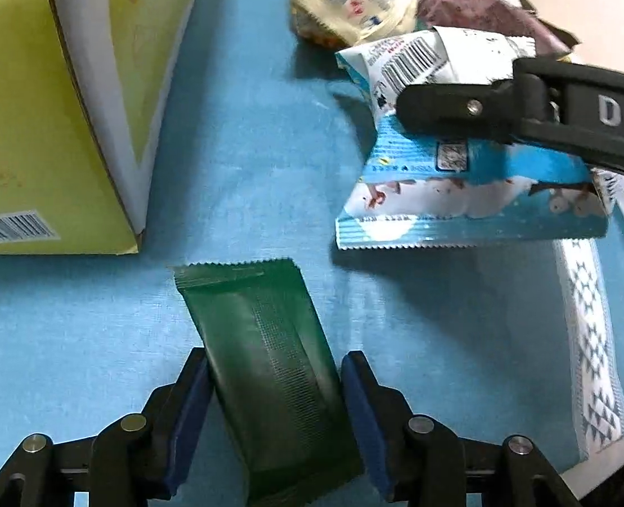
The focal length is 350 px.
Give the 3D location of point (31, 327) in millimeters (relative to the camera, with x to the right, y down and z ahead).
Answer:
(-113, 29, 105)

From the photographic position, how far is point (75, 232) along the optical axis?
0.107 metres

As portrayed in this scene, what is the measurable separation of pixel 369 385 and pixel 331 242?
0.228 feet

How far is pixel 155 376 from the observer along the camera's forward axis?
0.111 meters

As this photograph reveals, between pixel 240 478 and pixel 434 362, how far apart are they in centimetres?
9.2

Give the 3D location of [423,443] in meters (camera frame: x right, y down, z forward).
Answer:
(0.026, 0.042, 0.066)

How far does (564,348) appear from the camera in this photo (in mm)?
159

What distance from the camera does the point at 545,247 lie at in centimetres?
18.1

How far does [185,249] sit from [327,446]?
92 millimetres

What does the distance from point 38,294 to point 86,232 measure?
0.039 metres

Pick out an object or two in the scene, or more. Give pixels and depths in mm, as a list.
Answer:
- dark green snack bar (267, 372): 105 mm
- blue tablecloth (42, 332): 105 mm

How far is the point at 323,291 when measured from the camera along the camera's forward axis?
0.138 meters

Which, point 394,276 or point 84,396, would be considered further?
point 394,276

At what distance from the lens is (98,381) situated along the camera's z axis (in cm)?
10.5

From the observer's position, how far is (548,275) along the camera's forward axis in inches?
6.83

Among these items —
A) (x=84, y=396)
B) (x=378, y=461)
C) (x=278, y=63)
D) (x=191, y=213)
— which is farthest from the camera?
(x=278, y=63)

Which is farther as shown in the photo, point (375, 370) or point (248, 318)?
point (375, 370)

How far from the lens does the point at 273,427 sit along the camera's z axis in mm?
100
